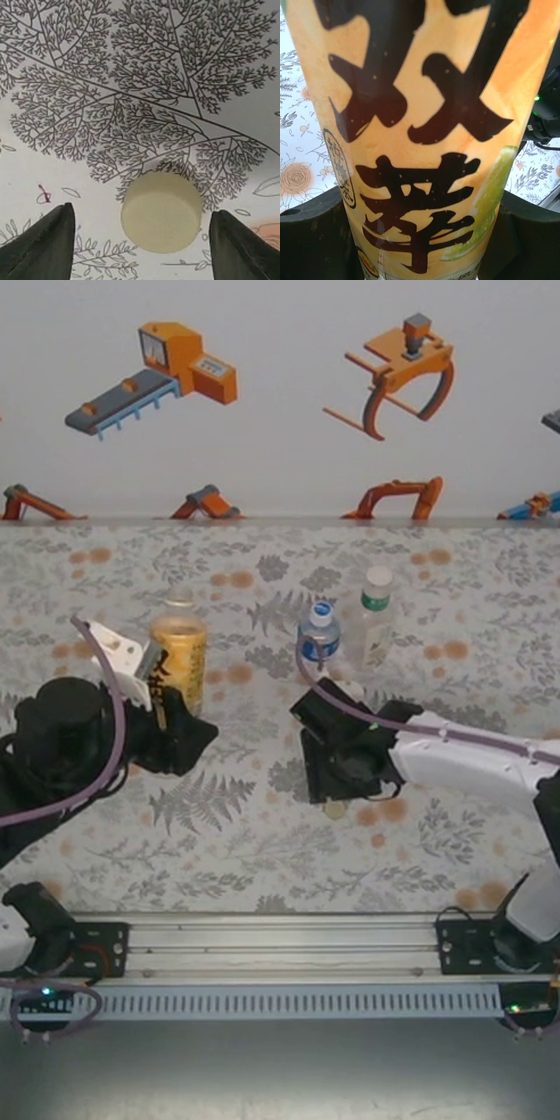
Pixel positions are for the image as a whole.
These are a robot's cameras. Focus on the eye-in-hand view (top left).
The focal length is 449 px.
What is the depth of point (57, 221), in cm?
12.6
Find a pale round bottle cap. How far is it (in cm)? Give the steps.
Position in the image: (162, 212)
Edges: (155, 251), (170, 163)
Size in the image = √((170 - 155)² + (251 - 163)²) = 89 px
Actual size ≈ 3.3 cm
Depth = focal length × actual size / size in the image = 449 × 3.3 / 89 = 16.6 cm
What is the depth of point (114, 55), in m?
0.15
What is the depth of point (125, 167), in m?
0.17
